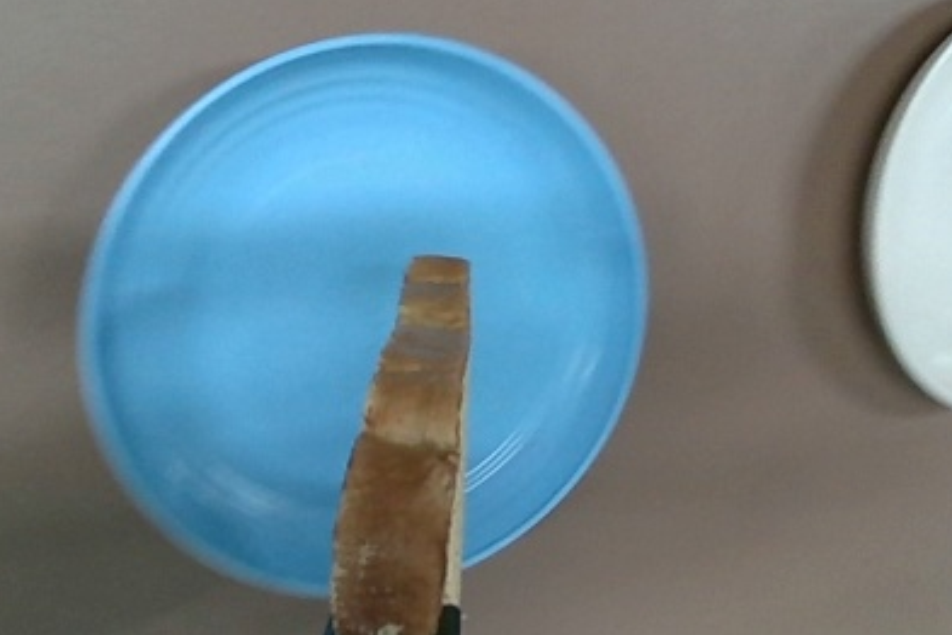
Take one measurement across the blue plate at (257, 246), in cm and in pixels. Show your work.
Physical size ~ 20.8 cm
Opposite edges: (81, 368), (643, 250)
Size in the image = sqrt((643 - 81)**2 + (368 - 250)**2) = 574 px
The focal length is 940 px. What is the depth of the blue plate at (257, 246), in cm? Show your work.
Depth = focal length * physical size / size in the image = 940 * 20.8 / 574 = 34.1 cm
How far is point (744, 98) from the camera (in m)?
0.381
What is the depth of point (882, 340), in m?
0.441
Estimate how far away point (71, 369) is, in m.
0.316
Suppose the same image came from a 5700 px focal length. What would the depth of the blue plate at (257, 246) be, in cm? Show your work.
Depth = focal length * physical size / size in the image = 5700 * 20.8 / 574 = 206.6 cm
